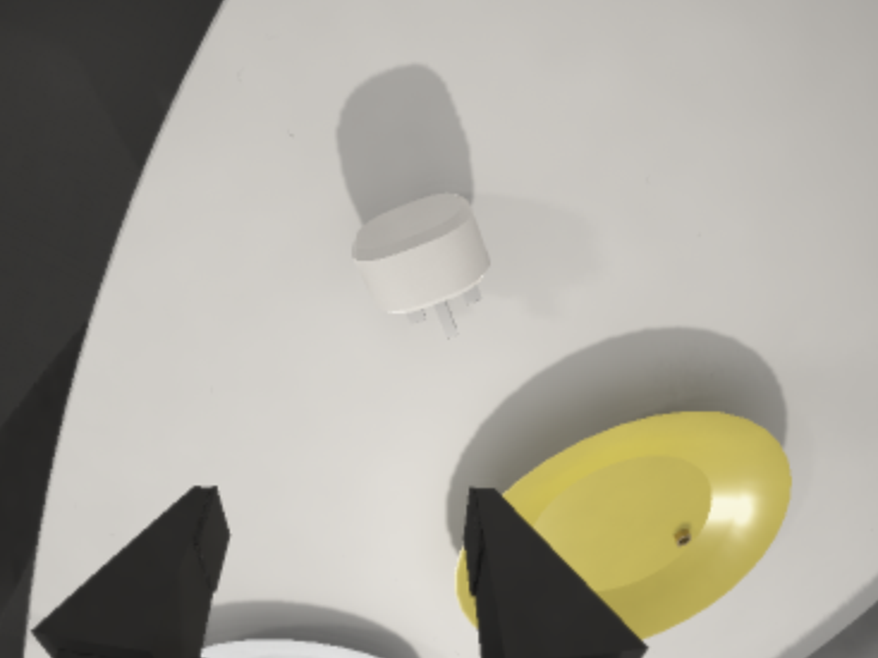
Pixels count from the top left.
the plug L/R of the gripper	Right.
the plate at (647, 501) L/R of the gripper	Right.
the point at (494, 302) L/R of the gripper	Right.
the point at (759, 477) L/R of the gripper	Right.
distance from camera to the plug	7in.
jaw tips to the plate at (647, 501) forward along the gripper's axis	4in.
